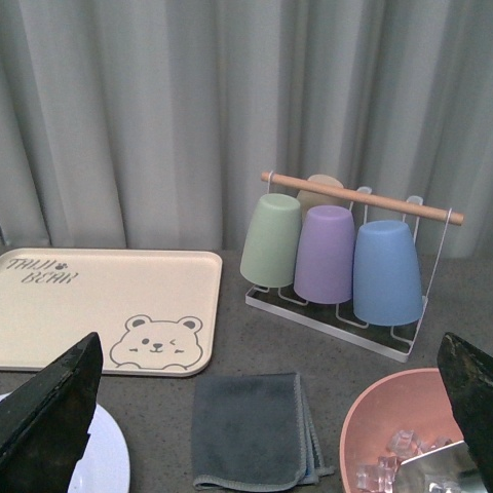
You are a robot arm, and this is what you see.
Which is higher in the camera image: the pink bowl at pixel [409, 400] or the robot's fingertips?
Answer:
the robot's fingertips
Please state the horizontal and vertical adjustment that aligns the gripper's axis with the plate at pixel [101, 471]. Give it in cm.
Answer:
left by 12.1, down by 28.0
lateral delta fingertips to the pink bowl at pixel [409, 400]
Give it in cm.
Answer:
right by 15.1
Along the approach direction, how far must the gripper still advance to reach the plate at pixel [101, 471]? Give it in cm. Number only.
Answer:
13.7
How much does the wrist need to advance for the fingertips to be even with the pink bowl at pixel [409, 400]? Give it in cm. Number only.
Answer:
17.0
